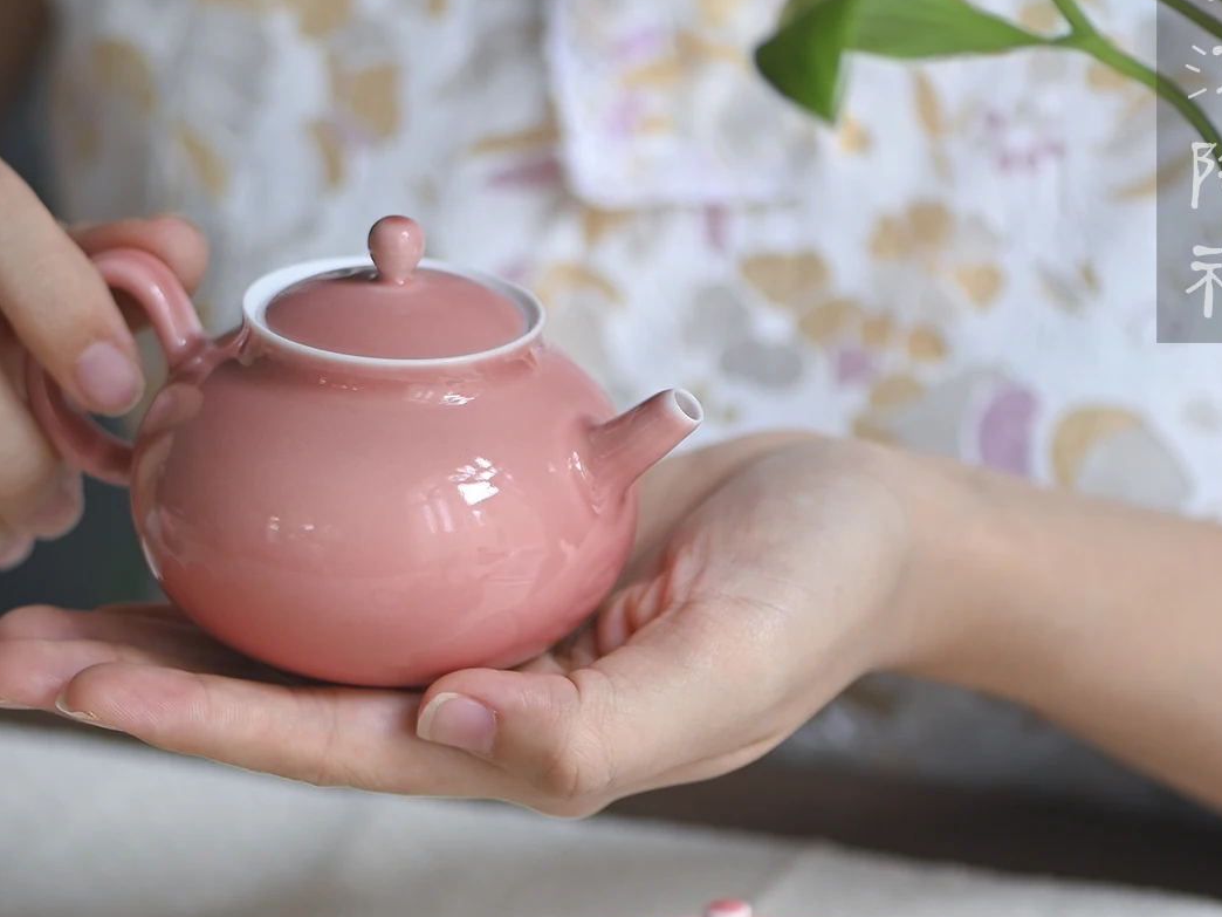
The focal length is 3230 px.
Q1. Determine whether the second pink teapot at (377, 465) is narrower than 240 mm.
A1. Yes.

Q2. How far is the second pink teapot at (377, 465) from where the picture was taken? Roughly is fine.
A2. 23 in.

